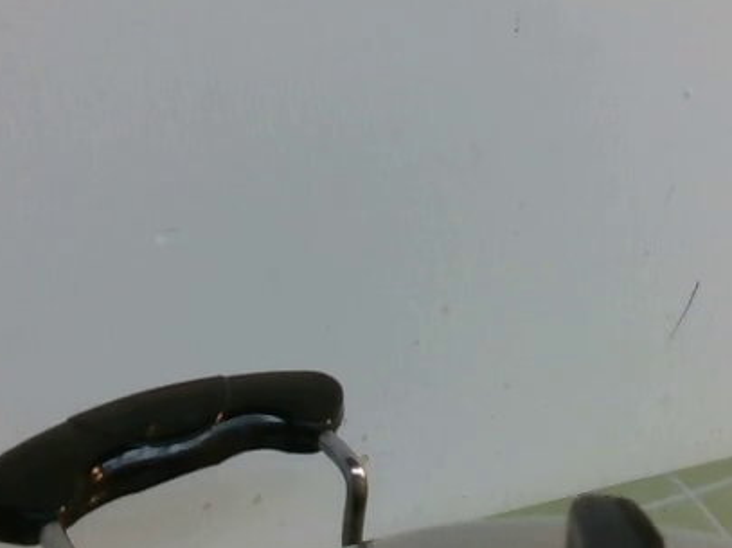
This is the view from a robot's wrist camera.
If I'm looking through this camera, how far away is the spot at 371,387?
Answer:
About 39.7 cm.
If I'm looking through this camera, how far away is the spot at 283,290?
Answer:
About 36.3 cm.
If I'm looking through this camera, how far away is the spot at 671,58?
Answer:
About 39.9 cm.
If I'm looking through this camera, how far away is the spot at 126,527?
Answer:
About 37.2 cm.
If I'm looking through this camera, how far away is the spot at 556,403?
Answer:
About 44.7 cm.
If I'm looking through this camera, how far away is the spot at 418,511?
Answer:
About 43.5 cm.
